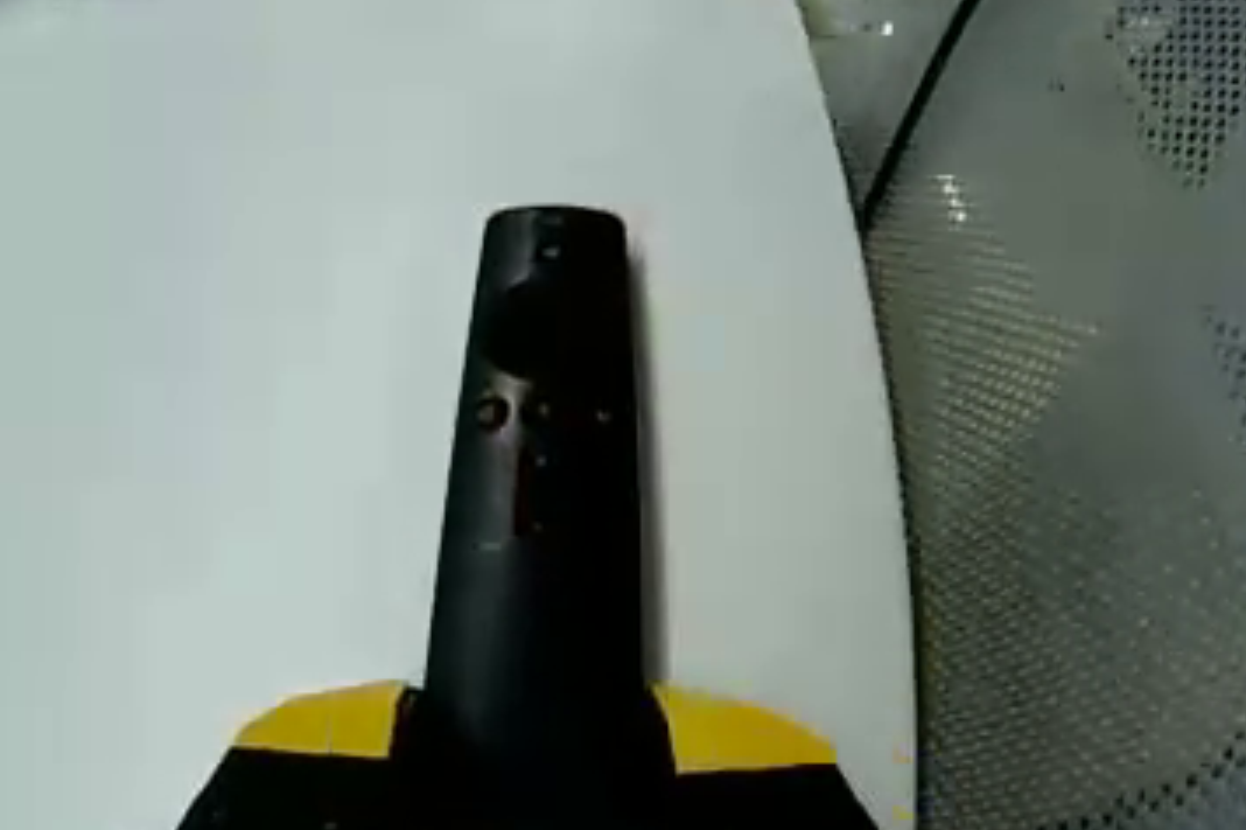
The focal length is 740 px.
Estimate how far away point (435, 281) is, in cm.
19.7
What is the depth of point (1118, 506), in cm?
11.9
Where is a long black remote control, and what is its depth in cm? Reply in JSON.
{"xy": [537, 730], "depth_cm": 10.0}
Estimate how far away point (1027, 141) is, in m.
0.167
